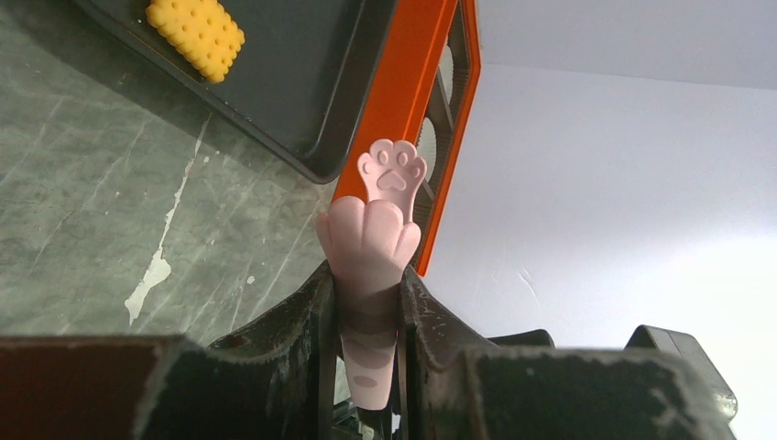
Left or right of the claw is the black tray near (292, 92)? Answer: Left
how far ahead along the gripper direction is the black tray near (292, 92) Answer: 0.162 metres
